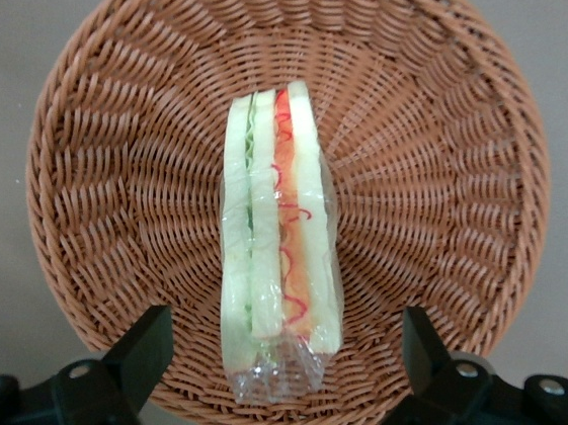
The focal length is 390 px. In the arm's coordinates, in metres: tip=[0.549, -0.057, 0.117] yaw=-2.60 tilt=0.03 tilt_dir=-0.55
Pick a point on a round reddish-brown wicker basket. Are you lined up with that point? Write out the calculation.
Round reddish-brown wicker basket: at (432, 137)
Spot straight below the gripper: (290, 313)
Offset right in the picture ≈ 0.084 m
Offset up in the picture ≈ 0.071 m
Picture right, in the arm's axes = (cos(yaw), sin(yaw)) = (cos(-2.60), sin(-2.60)) = (-0.857, -0.516)
Picture up, in the arm's axes = (-sin(yaw), cos(yaw)) = (0.516, -0.857)
Move = offset right × picture right + offset up × picture up = 0.084 × (-0.857, -0.516) + 0.071 × (0.516, -0.857) = (-0.035, -0.104) m
New position = tip + move = (0.549, -0.057) + (-0.035, -0.104) = (0.514, -0.161) m
Length of the move = √((-0.035)² + (-0.104)²) = 0.110 m
Lined up (within 0.02 m)? 0.110 ≥ 0.02, so no
